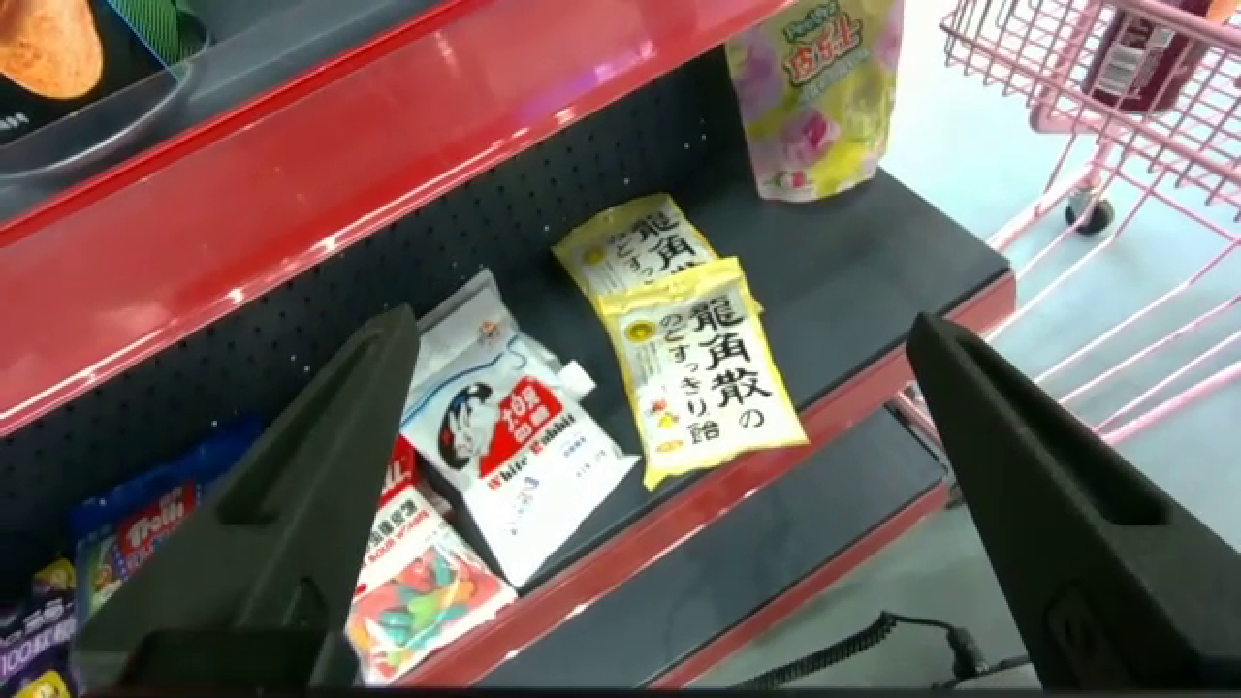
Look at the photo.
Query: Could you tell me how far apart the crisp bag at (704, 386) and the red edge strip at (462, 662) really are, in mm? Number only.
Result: 284
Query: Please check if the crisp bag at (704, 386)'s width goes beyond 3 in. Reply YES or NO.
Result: YES.
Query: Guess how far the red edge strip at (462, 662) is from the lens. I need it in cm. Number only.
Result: 49.0
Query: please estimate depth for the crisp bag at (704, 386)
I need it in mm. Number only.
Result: 527
